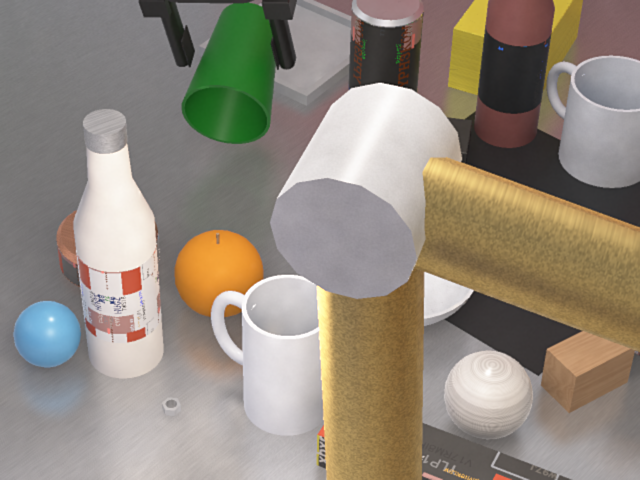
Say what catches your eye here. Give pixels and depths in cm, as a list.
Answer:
- cup [238, 69]: 132.0 cm
- ball [488, 395]: 109.6 cm

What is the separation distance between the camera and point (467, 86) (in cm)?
146.7

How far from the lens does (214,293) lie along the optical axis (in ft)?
3.90

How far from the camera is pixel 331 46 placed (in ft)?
4.99

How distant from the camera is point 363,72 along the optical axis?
1388mm

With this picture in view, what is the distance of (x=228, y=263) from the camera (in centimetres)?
119.0

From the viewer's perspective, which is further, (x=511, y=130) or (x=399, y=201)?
(x=511, y=130)

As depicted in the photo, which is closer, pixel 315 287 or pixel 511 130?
pixel 315 287

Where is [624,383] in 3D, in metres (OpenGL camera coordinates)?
(0.241, -0.114, -1.185)

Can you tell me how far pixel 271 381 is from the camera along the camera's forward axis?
1.10m

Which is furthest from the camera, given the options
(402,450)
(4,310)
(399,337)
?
(4,310)

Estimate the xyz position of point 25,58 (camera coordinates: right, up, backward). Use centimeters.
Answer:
(-29.6, 18.2, -150.0)

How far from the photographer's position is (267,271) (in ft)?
4.18

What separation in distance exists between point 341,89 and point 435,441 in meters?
0.49

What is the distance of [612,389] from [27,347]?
1.506 ft

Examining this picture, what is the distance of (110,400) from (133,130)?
0.34 meters

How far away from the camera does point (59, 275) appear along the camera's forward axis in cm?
126.6

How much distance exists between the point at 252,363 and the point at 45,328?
0.560ft
